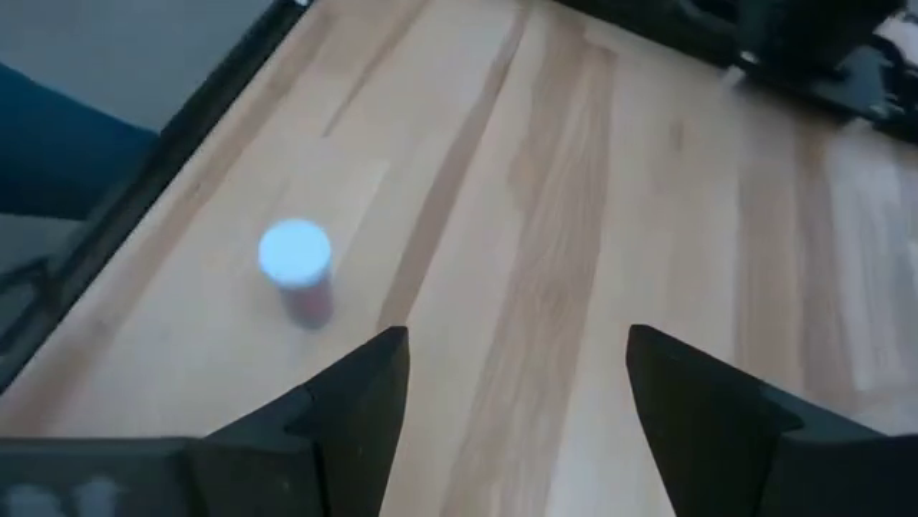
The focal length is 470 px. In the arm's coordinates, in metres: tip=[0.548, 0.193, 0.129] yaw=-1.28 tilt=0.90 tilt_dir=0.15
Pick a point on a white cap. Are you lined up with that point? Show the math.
White cap: pixel (294, 246)
Where the gripper would land if lowered vertically: (438, 434)
Gap right in the picture: about -0.065 m
Gap up in the picture: about 0.052 m
Picture right, in the arm's axes = (cos(yaw), sin(yaw)) = (cos(-1.28), sin(-1.28)) = (0.287, -0.958)
Picture up, in the arm's axes = (-sin(yaw), cos(yaw)) = (0.958, 0.287)
Move = gap right * picture right + gap up * picture up = -0.065 * (0.287, -0.958) + 0.052 * (0.958, 0.287) = (0.031, 0.077) m
Target = tip + move = (0.548, 0.193) + (0.031, 0.077) = (0.579, 0.270) m
Length of the move = sqrt(0.031^2 + 0.077^2) = 0.083 m
Lined up (within 0.02 m)? 0.083 >= 0.02, so no
